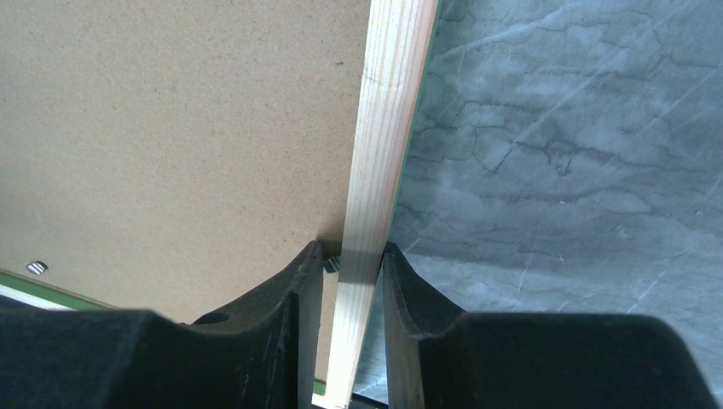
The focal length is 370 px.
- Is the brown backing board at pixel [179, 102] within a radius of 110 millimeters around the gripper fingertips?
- Yes.
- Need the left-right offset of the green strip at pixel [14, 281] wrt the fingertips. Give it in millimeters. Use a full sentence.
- Measured left/right from the fingertips, the green strip at pixel [14, 281] sits 230 millimeters left.
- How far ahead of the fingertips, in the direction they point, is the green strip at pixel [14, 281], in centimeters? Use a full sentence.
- The approach depth from the fingertips to the green strip at pixel [14, 281] is about 3.4 centimeters.
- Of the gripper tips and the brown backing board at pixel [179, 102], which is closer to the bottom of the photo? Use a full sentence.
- The gripper tips are nearer the bottom of the photo than the brown backing board at pixel [179, 102].
